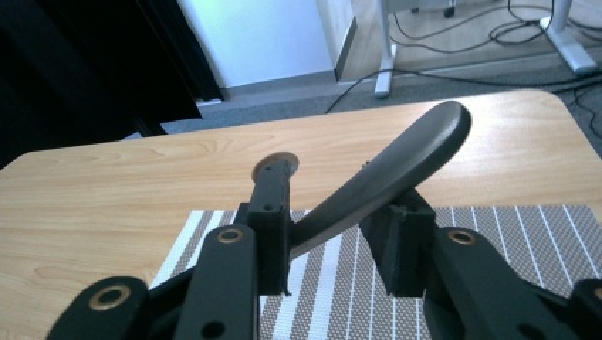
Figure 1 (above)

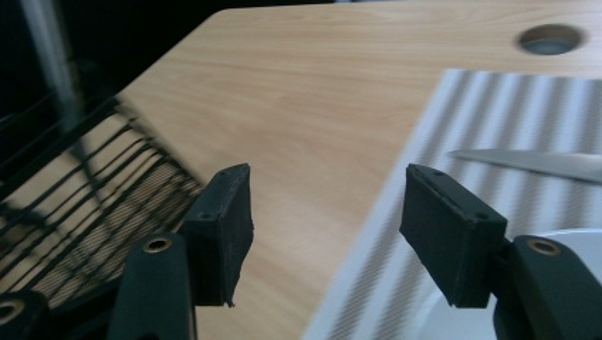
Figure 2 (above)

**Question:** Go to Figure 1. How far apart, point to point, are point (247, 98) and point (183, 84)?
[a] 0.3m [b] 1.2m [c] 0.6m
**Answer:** [c]

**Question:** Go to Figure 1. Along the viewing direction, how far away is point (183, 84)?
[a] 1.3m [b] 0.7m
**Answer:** [a]

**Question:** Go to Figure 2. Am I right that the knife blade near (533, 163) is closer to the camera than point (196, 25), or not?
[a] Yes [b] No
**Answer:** [a]

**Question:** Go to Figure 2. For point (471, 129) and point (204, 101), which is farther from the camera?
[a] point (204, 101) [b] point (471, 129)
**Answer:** [a]

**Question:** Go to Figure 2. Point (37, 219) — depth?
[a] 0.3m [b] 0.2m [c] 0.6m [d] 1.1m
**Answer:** [a]

